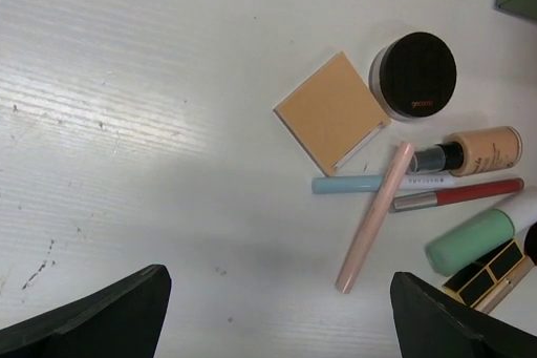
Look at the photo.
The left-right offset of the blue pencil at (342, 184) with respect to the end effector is 4.2 centimeters to the right.
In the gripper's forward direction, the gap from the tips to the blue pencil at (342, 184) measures 15.2 centimeters.
